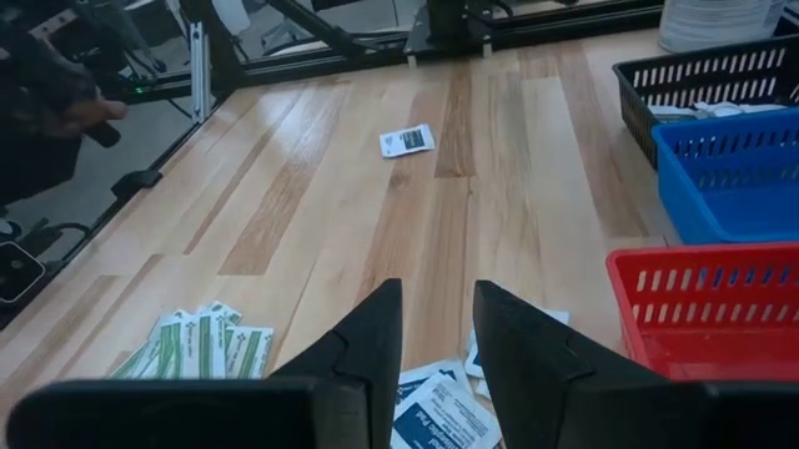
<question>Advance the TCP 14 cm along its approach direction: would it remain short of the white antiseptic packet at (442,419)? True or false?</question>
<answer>false</answer>
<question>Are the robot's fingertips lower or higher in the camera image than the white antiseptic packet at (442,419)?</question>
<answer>higher</answer>
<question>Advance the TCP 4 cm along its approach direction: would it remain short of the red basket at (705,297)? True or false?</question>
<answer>true</answer>
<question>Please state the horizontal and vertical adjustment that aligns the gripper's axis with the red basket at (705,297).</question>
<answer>right 0.148 m; down 0.053 m</answer>
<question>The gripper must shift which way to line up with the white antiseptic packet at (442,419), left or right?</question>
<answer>right</answer>
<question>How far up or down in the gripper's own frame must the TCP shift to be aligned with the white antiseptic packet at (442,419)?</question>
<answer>down 0.117 m</answer>
